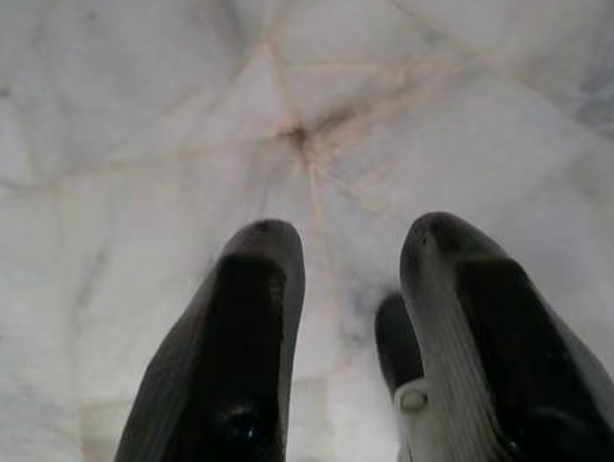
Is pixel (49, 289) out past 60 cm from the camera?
Yep.
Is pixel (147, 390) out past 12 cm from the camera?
Nope.
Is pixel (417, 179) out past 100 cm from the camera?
Nope.
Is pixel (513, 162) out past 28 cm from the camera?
Yep.
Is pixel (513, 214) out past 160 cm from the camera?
Nope.
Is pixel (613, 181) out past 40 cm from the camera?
Yep.
